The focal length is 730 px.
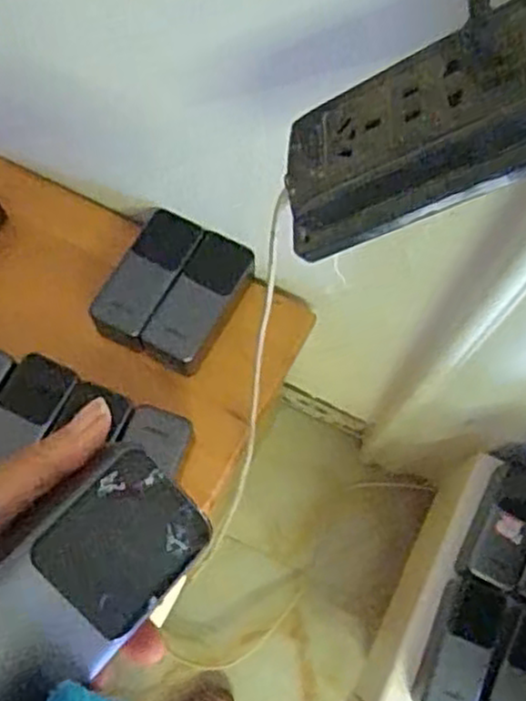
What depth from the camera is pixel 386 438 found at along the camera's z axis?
39.31 inches

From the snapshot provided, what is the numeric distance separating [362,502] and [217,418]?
47.7 centimetres

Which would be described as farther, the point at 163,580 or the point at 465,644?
the point at 465,644

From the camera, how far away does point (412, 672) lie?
2.459 ft

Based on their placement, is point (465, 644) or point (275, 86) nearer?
point (275, 86)

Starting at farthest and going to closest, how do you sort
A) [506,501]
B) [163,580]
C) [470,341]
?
[506,501]
[470,341]
[163,580]

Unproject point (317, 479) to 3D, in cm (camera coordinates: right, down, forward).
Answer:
(8.5, 20.1, 113.4)

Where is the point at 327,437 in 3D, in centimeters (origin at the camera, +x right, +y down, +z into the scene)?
(10.2, 13.7, 114.7)

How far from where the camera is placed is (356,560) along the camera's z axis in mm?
1074

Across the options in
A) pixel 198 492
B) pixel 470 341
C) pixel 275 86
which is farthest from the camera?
pixel 198 492

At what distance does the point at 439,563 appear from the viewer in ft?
2.672

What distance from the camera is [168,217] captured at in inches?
28.56

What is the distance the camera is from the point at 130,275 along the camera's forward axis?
0.717 metres

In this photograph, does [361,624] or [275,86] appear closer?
[275,86]

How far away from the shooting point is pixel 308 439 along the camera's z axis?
1151 millimetres

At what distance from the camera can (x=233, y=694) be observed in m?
1.027

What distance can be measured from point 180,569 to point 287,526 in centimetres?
86.1

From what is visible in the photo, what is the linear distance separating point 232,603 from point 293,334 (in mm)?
532

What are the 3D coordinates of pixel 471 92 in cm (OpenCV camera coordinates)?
(8.5, -10.5, 29.5)

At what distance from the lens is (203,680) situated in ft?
3.366

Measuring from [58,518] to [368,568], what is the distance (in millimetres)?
879

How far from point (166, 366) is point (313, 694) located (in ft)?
1.931

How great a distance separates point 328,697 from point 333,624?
0.098 meters
